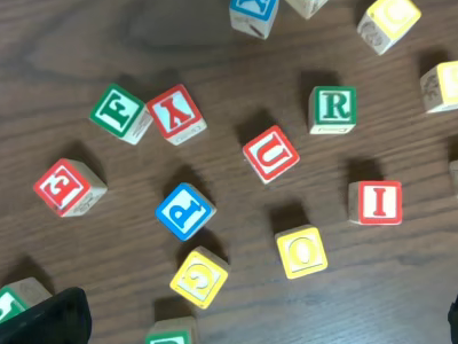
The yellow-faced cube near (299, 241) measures 3.0 centimeters across.
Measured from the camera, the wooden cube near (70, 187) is 25.6 centimeters away.
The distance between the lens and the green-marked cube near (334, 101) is 26.5 centimeters.
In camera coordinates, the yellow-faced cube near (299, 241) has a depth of 25.7 centimeters.
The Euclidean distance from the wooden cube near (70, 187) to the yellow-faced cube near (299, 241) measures 16.3 centimeters.
